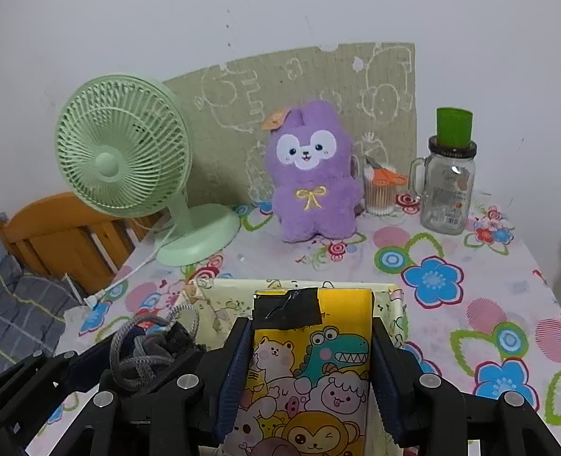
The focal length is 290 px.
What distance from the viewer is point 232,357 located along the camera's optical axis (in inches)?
3.47

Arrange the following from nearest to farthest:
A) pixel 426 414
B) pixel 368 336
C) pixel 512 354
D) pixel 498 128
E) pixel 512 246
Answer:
pixel 426 414 → pixel 368 336 → pixel 512 354 → pixel 512 246 → pixel 498 128

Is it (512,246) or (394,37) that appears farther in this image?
(394,37)

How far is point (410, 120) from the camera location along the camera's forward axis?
0.44 m

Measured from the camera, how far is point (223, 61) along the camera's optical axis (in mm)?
443

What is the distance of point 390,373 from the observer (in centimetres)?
7.5

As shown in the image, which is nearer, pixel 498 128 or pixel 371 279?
pixel 371 279

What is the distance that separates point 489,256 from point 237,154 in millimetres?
466

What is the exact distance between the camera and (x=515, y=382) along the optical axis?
0.19 m

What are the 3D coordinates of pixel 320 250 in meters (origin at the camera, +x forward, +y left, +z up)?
(0.425, -0.059, -0.034)

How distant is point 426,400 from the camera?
0.202ft

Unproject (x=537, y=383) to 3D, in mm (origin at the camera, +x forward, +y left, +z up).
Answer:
(174, -257, -153)

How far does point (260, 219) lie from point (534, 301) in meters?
0.46

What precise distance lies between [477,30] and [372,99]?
0.24 m

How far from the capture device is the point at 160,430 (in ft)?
0.18

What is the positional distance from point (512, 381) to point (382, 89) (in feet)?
1.49

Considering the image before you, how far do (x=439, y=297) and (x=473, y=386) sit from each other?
122 mm

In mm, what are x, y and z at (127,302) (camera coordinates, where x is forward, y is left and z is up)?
(416, 252, -114)

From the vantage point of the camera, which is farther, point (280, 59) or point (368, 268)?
point (280, 59)

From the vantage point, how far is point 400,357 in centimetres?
8.1

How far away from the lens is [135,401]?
0.07 metres

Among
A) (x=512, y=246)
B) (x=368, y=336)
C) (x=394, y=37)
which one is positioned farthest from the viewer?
(x=394, y=37)

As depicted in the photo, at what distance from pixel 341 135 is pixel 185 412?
425 mm
